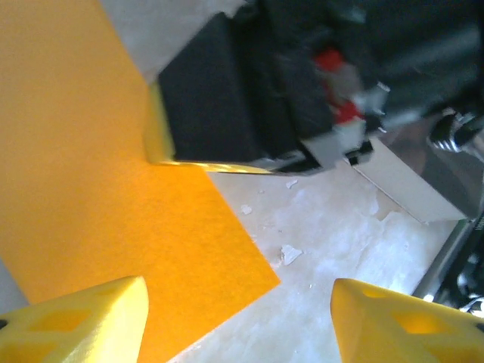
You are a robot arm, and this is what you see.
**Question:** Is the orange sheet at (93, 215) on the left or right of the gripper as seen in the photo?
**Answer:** Left.

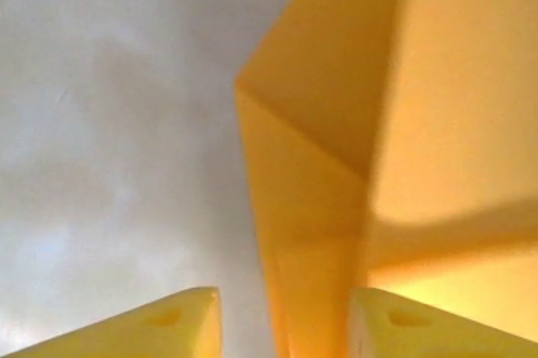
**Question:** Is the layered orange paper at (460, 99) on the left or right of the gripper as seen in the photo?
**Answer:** Right.

